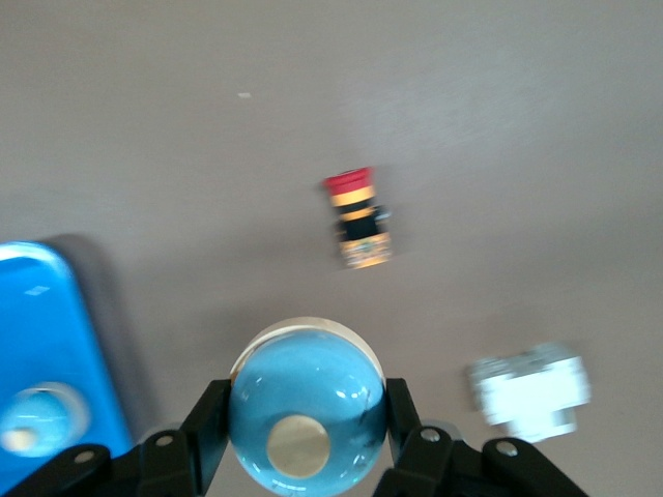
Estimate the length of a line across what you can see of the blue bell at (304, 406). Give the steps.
Real size ≈ 5.4 cm
Endpoints: (229, 406), (385, 406)
Size in the image = 385 - 229 = 156 px
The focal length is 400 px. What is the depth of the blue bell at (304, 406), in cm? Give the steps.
Depth = focal length · real size / size in the image = 400 · 5.4 / 156 = 13.8 cm
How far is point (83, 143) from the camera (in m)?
0.342
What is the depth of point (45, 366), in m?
0.376
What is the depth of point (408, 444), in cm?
10.9
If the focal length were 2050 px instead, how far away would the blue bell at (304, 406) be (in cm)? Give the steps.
Depth = focal length · real size / size in the image = 2050 · 5.4 / 156 = 71.0 cm
